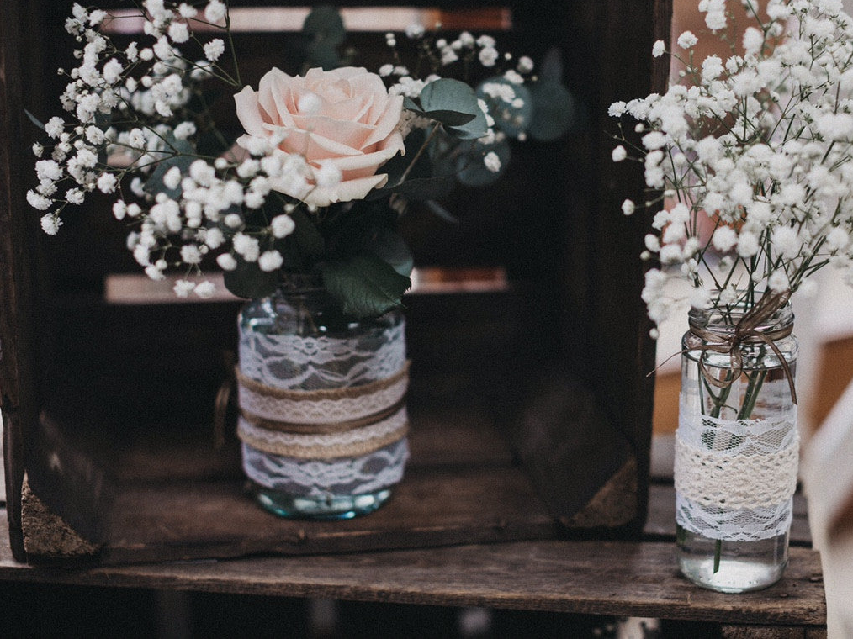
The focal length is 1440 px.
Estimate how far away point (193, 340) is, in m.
0.98
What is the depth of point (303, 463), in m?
0.83
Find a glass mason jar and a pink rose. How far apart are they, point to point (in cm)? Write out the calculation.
Glass mason jar: at (737, 446), depth: about 75.2 cm
Pink rose: at (325, 131), depth: about 74.3 cm
Difference in the image plane: about 27.0 cm
Depth difference = 75.2 - 74.3 = 0.9 cm
Straight-line distance = sqrt(difference in the image plane^2 + depth difference^2) = sqrt(27.0^2 + 0.9^2) = 27.0 cm
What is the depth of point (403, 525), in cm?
82.8
